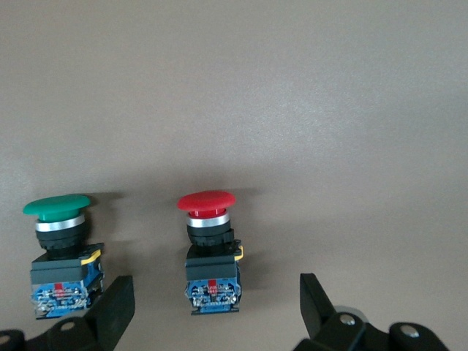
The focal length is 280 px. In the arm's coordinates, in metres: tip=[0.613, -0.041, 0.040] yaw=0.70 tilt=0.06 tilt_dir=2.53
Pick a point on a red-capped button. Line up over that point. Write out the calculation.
Red-capped button: pixel (208, 204)
Going straight down, the gripper lands at: (219, 266)
Error right in the image ≈ -0.006 m
Error up in the image ≈ 0.041 m
Image right, in the arm's axes = (cos(yaw), sin(yaw)) = (cos(0.70), sin(0.70)) = (0.765, 0.644)
Image up, in the arm's axes = (-sin(yaw), cos(yaw)) = (-0.644, 0.765)
Move = error right × image right + error up × image up = -0.006 × (0.765, 0.644) + 0.041 × (-0.644, 0.765) = (-0.031, 0.028) m
Target = tip + move = (0.613, -0.041) + (-0.031, 0.028) = (0.582, -0.013) m
Length of the move = √((-0.031)² + 0.028²) = 0.042 m
Lined up before the move (within 0.02 m)? 0.042 ≥ 0.02, so no
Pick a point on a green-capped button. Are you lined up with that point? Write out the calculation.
Green-capped button: pixel (57, 208)
Going straight down, the gripper lands at: (219, 266)
Error right in the image ≈ -0.103 m
Error up in the image ≈ 0.039 m
Image right, in the arm's axes = (cos(yaw), sin(yaw)) = (cos(0.70), sin(0.70)) = (0.765, 0.644)
Image up, in the arm's axes = (-sin(yaw), cos(yaw)) = (-0.644, 0.765)
Move = error right × image right + error up × image up = -0.103 × (0.765, 0.644) + 0.039 × (-0.644, 0.765) = (-0.104, -0.036) m
Target = tip + move = (0.613, -0.041) + (-0.104, -0.036) = (0.509, -0.077) m
Length of the move = √((-0.104)² + (-0.036)²) = 0.110 m
Lined up (within 0.02 m)? 0.110 ≥ 0.02, so no
